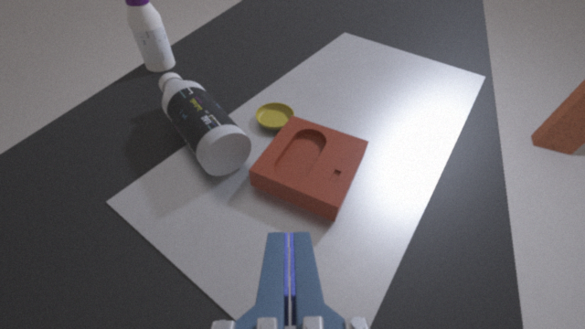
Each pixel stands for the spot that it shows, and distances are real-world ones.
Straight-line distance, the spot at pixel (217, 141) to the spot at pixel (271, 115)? 120 mm.
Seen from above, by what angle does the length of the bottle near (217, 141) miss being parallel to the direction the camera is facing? 39 degrees.
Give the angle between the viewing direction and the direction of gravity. 41 degrees.
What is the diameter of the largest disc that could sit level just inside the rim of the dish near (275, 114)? 48 mm.
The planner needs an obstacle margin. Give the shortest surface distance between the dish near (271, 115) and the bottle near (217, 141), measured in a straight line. 38 mm.
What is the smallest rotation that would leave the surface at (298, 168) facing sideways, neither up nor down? 90 degrees.
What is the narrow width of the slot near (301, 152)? 37 mm.
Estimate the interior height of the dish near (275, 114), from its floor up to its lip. 7 mm.
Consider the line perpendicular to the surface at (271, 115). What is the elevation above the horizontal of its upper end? 90 degrees.
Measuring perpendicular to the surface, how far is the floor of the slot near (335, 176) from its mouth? 3 mm.
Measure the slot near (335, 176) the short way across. 7 mm.
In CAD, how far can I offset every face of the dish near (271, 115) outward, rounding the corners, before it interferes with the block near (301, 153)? 5 mm.
